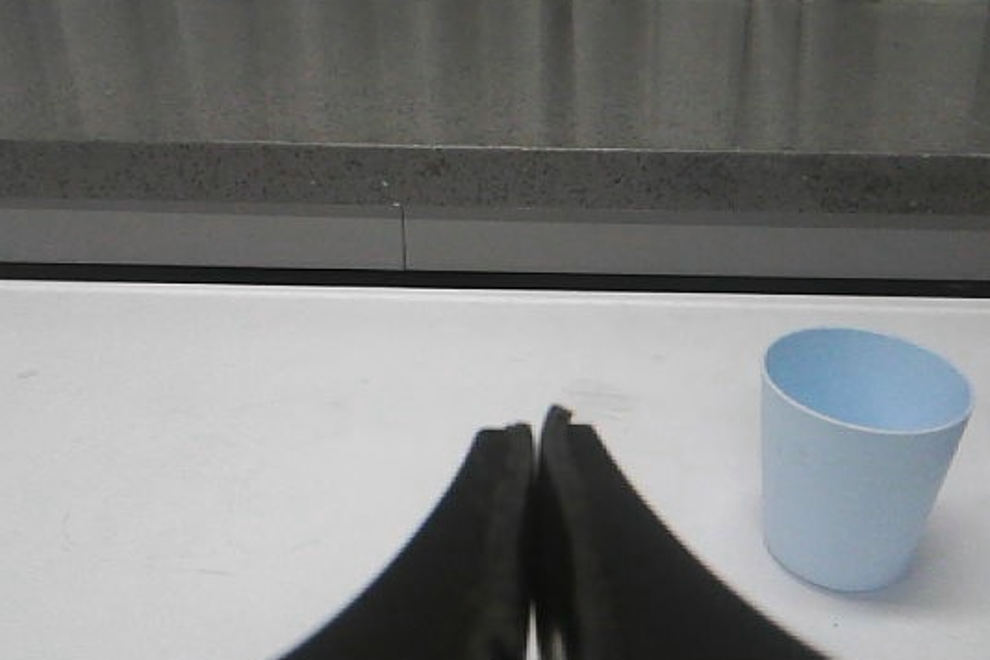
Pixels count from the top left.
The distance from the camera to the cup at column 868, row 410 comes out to 38.3cm.
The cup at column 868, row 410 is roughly 6.6cm across.
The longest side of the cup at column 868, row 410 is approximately 10.2cm.
